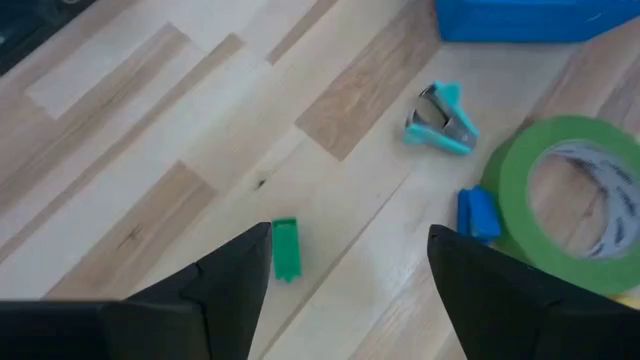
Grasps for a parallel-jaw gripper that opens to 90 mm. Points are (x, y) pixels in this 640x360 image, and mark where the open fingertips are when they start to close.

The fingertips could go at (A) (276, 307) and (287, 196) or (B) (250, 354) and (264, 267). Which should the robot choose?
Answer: A

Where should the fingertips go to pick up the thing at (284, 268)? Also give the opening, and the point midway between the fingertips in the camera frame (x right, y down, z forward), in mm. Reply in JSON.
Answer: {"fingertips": [[261, 251], [317, 250]], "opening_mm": 37, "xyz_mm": [-22, 46, 218]}

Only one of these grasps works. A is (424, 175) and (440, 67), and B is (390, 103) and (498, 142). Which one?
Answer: A

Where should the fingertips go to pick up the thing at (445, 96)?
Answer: [[424, 174], [441, 68]]

